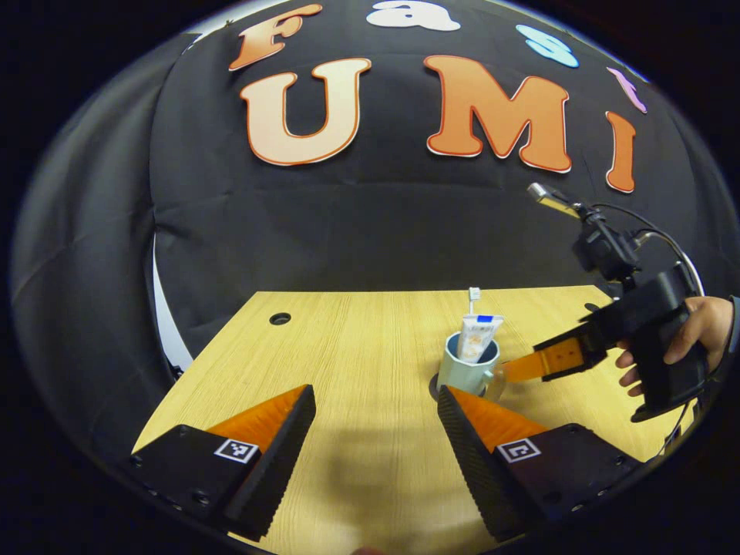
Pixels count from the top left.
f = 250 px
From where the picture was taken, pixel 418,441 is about 0.279 m away.
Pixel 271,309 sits 0.627 m from the camera.
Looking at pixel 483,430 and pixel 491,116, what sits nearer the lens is pixel 483,430.
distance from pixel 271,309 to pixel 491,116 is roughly 0.771 m
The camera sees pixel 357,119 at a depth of 0.423 m.
